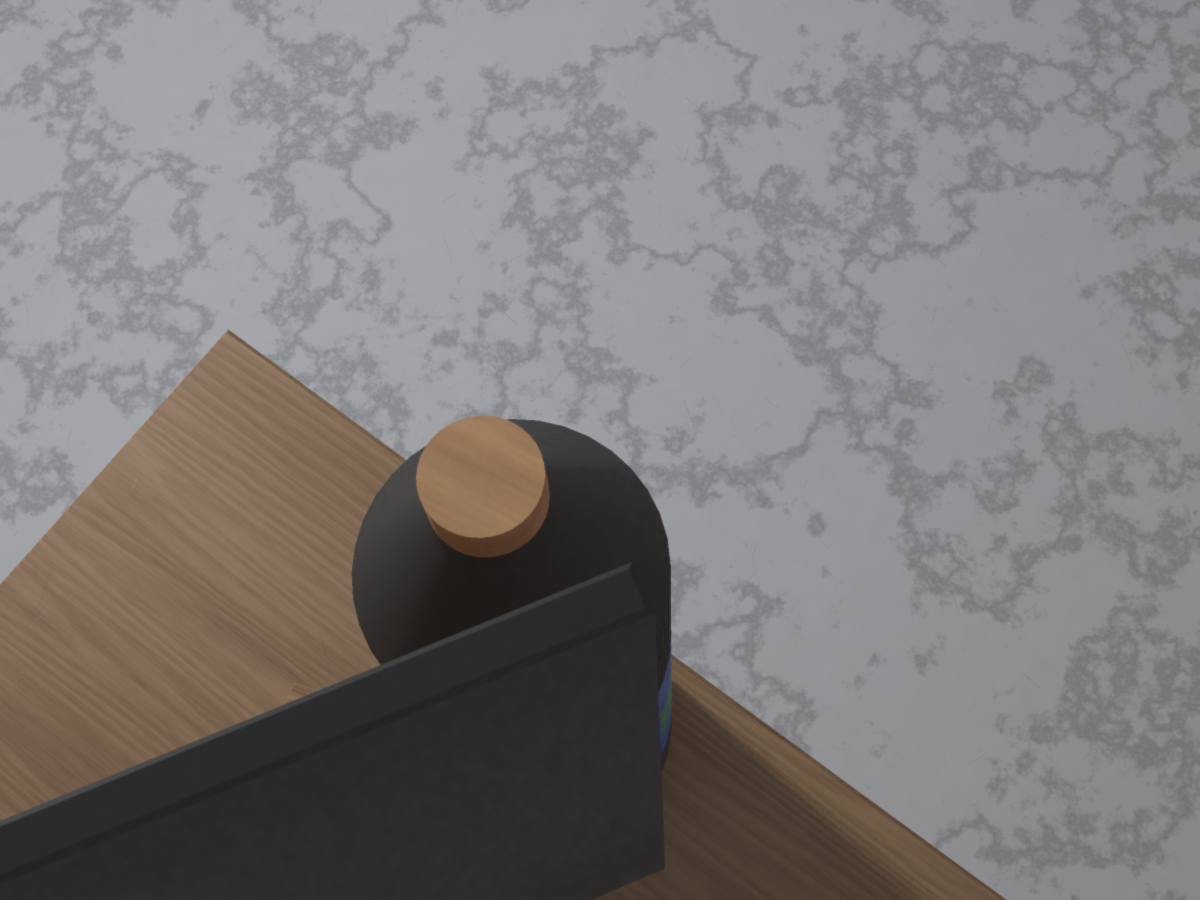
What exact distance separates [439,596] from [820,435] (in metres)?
1.26

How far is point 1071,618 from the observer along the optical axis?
159.3 cm

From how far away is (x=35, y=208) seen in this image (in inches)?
70.21

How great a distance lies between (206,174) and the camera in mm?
1789

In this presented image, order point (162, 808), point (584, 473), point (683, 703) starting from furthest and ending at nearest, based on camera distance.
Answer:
point (683, 703) → point (584, 473) → point (162, 808)

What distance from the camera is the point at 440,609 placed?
432mm

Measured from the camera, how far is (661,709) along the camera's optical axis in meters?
0.57

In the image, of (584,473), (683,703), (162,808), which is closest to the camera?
(162,808)

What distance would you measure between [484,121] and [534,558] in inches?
56.37

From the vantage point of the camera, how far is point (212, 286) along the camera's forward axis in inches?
68.68

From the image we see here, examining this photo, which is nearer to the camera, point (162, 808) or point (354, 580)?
point (162, 808)

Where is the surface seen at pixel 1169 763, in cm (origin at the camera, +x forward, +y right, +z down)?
(154.4, 51.3, 28.2)

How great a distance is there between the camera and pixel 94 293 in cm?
174.7

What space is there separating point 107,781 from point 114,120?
1.70 metres

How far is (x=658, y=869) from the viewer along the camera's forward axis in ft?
1.74

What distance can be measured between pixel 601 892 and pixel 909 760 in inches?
42.42

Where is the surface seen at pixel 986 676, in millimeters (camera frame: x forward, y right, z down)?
(1578, 356, 208)

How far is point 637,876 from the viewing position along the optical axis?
0.52m

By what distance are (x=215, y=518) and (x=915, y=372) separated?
3.516 ft

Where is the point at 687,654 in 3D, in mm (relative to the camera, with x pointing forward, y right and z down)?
(1596, 81, 190)

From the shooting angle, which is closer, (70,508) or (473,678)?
(473,678)

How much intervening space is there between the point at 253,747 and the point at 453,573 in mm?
191

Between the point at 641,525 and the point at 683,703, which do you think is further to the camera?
the point at 683,703
